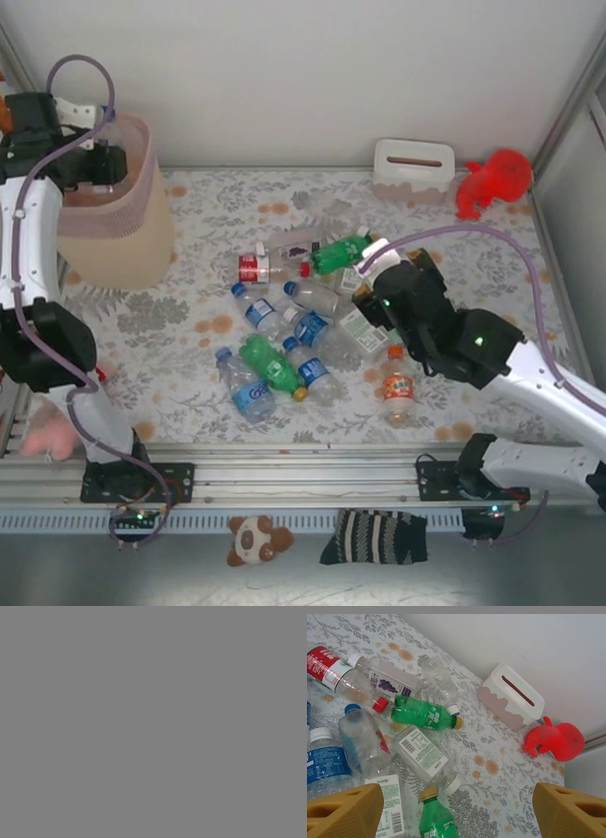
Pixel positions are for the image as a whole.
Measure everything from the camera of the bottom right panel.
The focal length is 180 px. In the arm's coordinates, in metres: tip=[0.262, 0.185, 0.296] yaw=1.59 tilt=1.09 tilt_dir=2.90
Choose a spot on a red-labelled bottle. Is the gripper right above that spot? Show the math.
Red-labelled bottle: at (321, 663)
Going straight down, the gripper lands at: (387, 825)
Offset right in the picture ≈ -0.166 m
Offset up in the picture ≈ 0.248 m
Picture right, in the arm's axes = (cos(yaw), sin(yaw)) = (cos(1.59), sin(1.59)) = (-0.019, 1.000)
Picture up, in the arm's axes = (-sin(yaw), cos(yaw)) = (-1.000, -0.019)
Move = offset right × picture right + offset up × picture up = -0.166 × (-0.019, 1.000) + 0.248 × (-1.000, -0.019) = (-0.245, -0.171) m
Goal = tip + move = (0.262, 0.185) + (-0.245, -0.171) = (0.017, 0.014) m
Length of the move = √((-0.245)² + (-0.171)²) = 0.299 m
Lined up (within 0.02 m)? 0.299 ≥ 0.02, so no
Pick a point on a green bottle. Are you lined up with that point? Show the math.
Green bottle: at (424, 714)
Going straight down, the gripper lands at: (387, 825)
Offset right in the picture ≈ 0.033 m
Offset up in the picture ≈ 0.206 m
Picture right, in the arm's axes = (cos(yaw), sin(yaw)) = (cos(1.59), sin(1.59)) = (-0.019, 1.000)
Picture up, in the arm's axes = (-sin(yaw), cos(yaw)) = (-1.000, -0.019)
Move = offset right × picture right + offset up × picture up = 0.033 × (-0.019, 1.000) + 0.206 × (-1.000, -0.019) = (-0.207, 0.029) m
Goal = tip + move = (0.262, 0.185) + (-0.207, 0.029) = (0.055, 0.214) m
Length of the move = √((-0.207)² + 0.029²) = 0.209 m
Lined up (within 0.02 m)? 0.209 ≥ 0.02, so no
